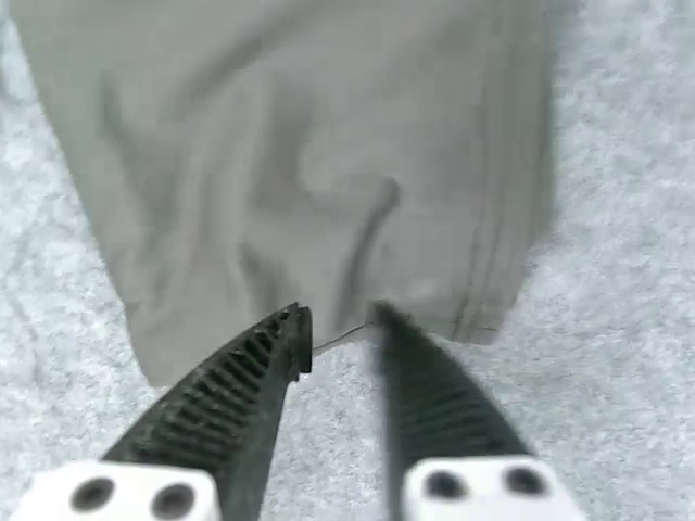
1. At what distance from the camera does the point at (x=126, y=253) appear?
8.1 inches
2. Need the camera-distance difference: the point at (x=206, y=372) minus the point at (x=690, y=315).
-4.7 inches
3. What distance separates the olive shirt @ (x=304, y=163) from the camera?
7.8 inches
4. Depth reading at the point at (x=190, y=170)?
7.7 inches
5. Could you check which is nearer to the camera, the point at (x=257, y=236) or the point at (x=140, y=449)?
The point at (x=140, y=449)
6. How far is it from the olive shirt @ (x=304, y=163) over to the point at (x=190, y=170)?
1.8 inches
